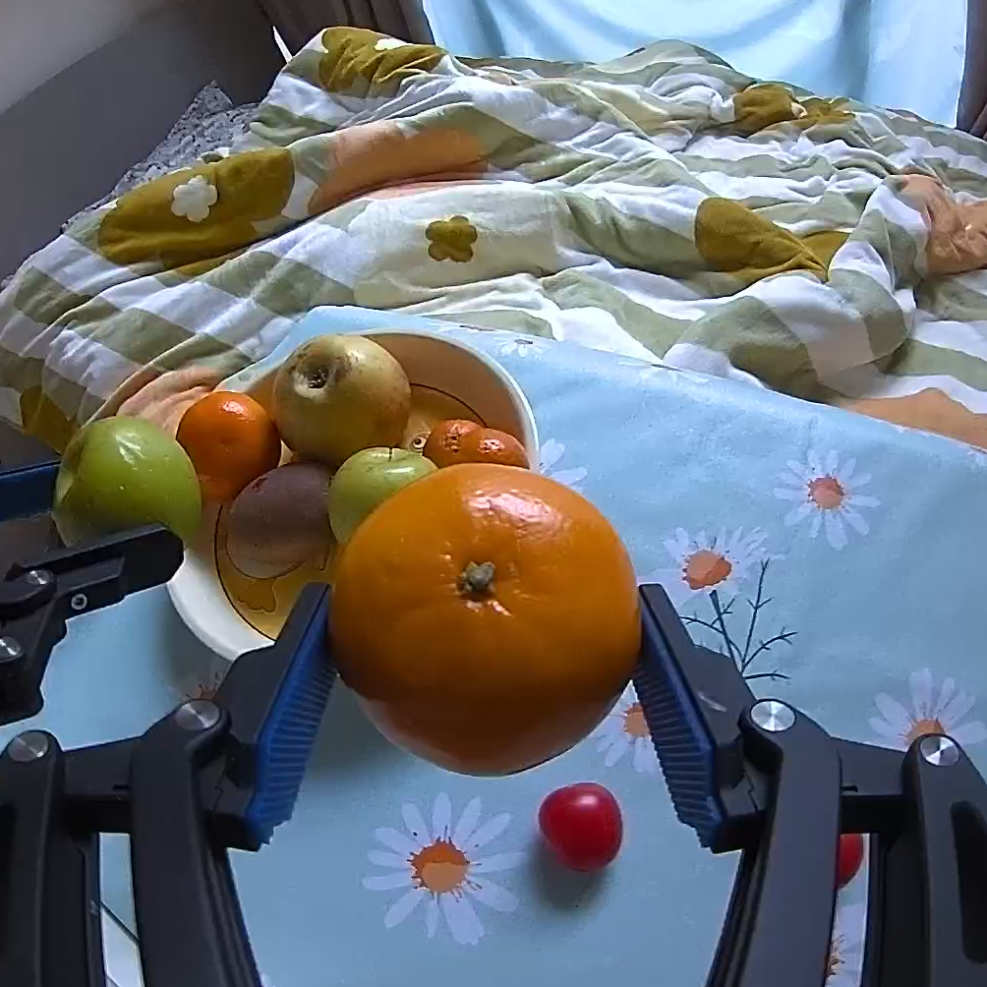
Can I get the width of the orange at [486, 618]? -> 5.2 centimetres, roughly.
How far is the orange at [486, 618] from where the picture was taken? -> I'd say 8.8 centimetres.
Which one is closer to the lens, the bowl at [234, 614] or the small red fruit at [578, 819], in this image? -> The small red fruit, I think.
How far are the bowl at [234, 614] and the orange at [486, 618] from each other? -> I'd say 22.8 centimetres.
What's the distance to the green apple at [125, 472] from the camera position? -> Approximately 15.5 centimetres.
